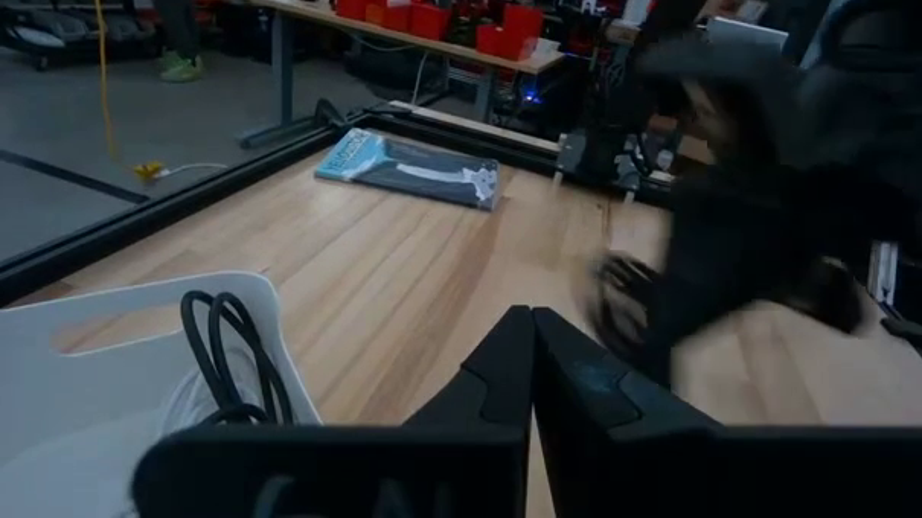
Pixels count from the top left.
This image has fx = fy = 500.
Quick one: fingertip distance to the white bin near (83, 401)? Answer in a sentence. The white bin lies roughly 27.4 cm from the fingertips.
